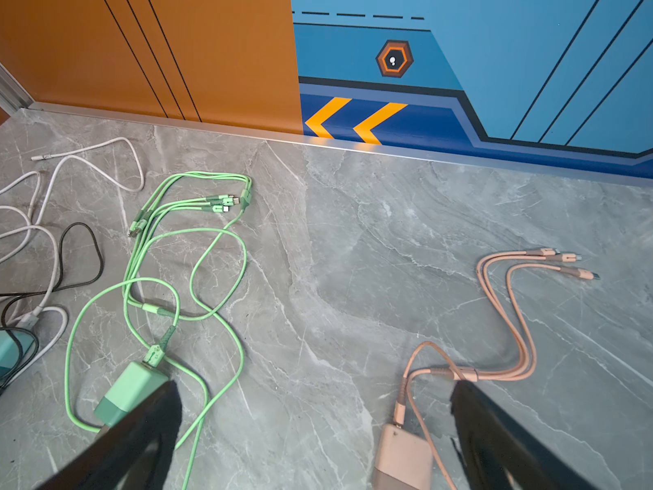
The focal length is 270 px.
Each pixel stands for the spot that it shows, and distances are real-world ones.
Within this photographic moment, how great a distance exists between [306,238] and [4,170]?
0.520 m

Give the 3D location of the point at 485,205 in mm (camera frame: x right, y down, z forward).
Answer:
(214, -51, 379)

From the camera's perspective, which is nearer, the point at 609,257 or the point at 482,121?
the point at 609,257

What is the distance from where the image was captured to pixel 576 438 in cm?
25.4

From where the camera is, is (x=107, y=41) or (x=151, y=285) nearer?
(x=151, y=285)

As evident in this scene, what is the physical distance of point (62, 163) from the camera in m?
0.433

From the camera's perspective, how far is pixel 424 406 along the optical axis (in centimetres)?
26.6

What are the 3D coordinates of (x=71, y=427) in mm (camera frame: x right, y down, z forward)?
(-247, 165, 260)

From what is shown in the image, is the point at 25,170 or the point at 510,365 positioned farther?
the point at 25,170

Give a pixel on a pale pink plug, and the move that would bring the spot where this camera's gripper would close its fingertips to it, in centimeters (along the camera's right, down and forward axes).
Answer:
(404, 457), offset (6.5, 11.0, 13.0)

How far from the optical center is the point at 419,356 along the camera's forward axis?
288mm

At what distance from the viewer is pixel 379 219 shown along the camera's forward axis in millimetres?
370

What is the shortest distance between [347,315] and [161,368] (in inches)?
8.00

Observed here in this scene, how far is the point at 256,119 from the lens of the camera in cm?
48.1

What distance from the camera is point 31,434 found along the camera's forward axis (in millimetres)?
257

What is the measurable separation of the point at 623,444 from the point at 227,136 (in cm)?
57.8

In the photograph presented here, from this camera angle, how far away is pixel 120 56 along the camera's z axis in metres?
0.435

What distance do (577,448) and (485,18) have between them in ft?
1.337
